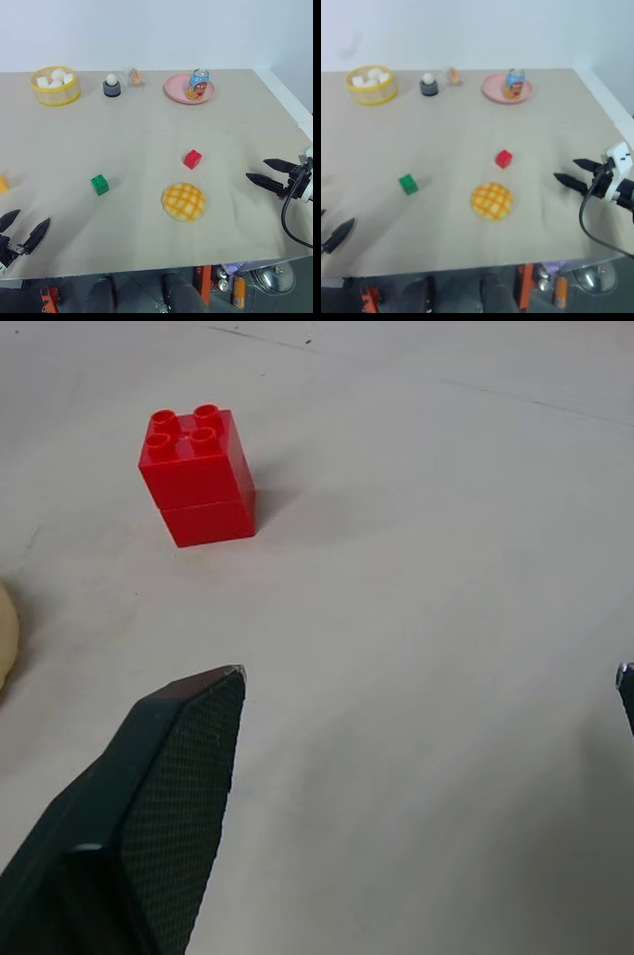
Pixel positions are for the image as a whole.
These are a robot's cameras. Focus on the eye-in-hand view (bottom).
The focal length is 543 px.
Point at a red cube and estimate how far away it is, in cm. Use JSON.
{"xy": [197, 475], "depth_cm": 17.9}
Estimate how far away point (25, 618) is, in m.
0.183
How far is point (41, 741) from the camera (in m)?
0.150
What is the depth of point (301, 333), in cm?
30.8
